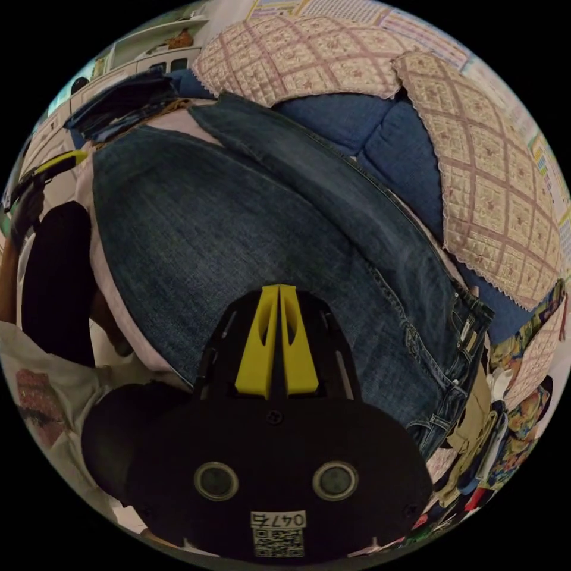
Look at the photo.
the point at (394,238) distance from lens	0.371 m
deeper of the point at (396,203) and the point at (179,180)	The point at (396,203)
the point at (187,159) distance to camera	0.281 m
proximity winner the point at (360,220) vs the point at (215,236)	The point at (215,236)
